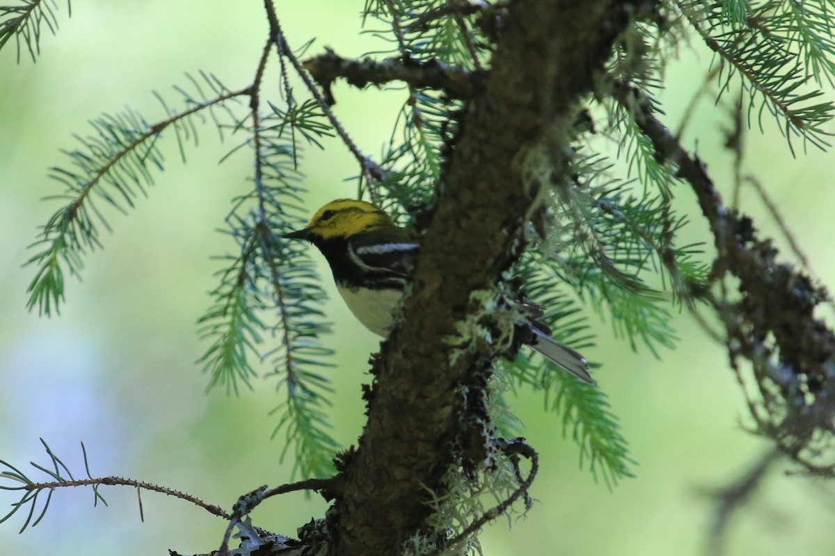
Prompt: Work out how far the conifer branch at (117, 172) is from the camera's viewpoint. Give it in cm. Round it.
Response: 39

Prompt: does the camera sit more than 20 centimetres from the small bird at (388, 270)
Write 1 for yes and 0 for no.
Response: 1

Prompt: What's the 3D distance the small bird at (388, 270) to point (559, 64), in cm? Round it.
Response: 19

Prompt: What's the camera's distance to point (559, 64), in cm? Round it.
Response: 26

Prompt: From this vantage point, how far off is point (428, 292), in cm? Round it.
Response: 29

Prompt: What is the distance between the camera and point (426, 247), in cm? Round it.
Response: 29

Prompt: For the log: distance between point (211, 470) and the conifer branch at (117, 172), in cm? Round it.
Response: 28

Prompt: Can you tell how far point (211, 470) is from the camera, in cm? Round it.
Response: 62

